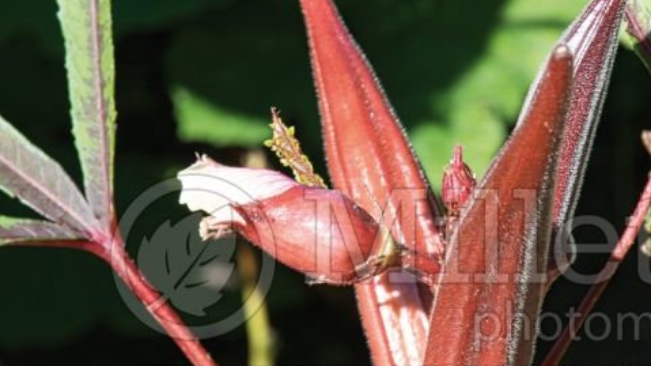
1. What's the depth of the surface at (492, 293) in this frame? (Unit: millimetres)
491
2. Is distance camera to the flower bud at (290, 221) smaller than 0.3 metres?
No.
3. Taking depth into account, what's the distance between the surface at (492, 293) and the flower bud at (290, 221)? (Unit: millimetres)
46
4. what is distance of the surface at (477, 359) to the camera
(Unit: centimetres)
50.2
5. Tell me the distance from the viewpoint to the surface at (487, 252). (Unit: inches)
19.1
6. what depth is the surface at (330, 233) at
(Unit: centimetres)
48.5
